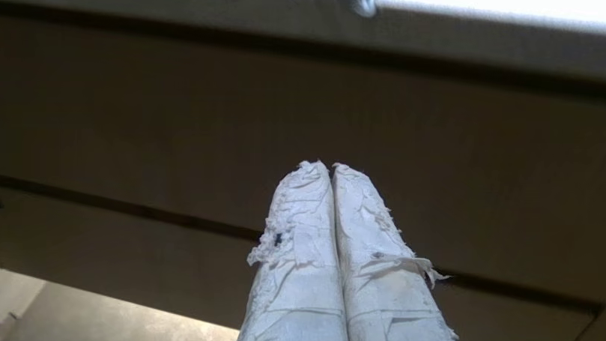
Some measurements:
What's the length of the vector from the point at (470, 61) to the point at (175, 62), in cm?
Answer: 25.7 centimeters.
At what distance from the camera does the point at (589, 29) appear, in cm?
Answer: 35.0 centimeters.
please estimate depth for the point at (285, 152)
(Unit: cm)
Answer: 49.5 centimeters.
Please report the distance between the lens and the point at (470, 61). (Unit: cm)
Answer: 39.0 centimeters.
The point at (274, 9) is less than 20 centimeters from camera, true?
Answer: No.
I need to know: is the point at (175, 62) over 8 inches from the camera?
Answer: Yes.
